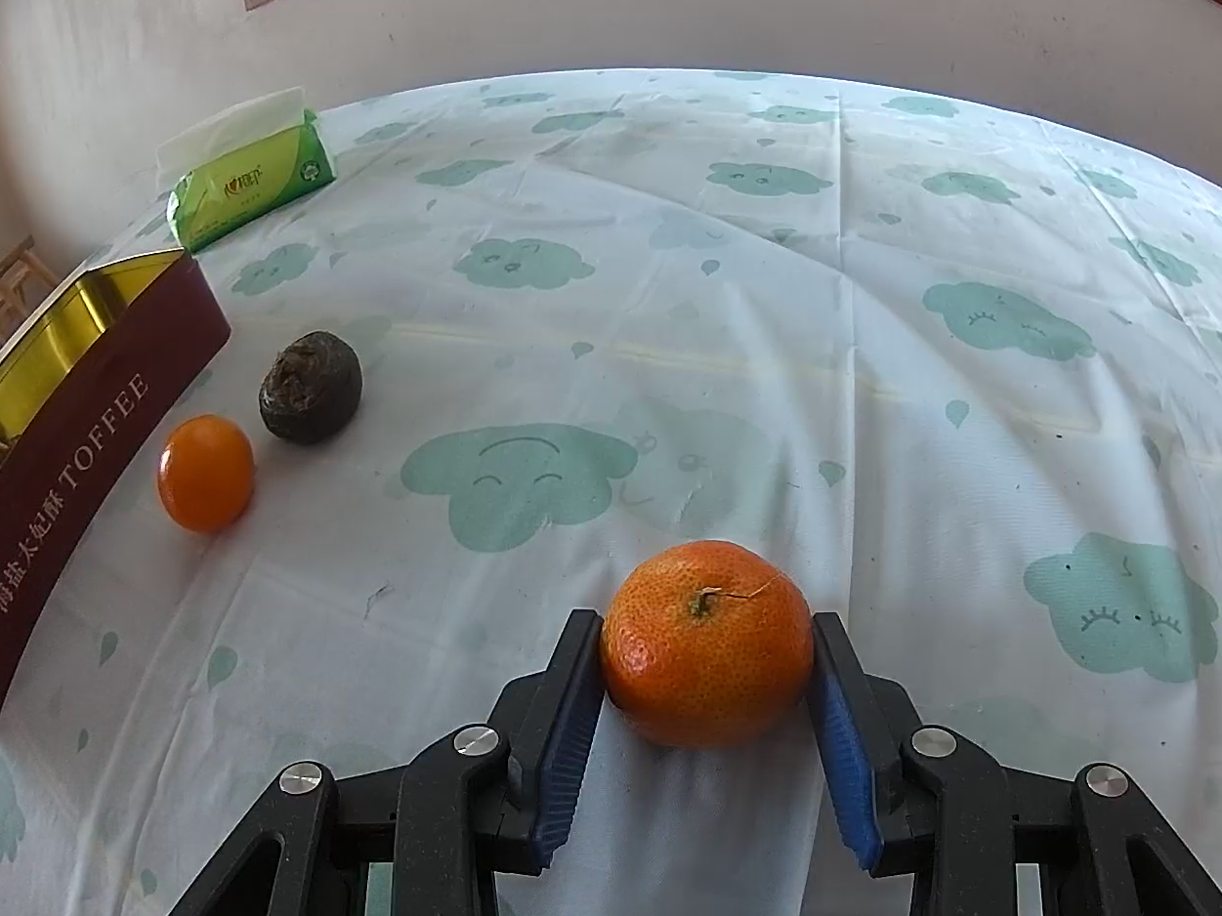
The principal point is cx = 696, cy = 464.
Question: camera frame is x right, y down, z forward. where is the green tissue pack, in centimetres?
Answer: (-32.0, -22.1, 29.5)

